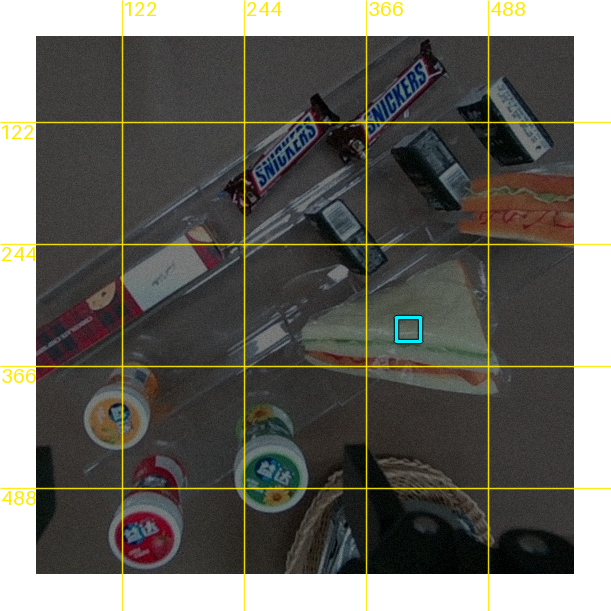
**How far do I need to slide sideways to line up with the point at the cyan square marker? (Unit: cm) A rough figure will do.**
right 13 cm

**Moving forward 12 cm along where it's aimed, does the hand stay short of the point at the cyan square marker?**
yes

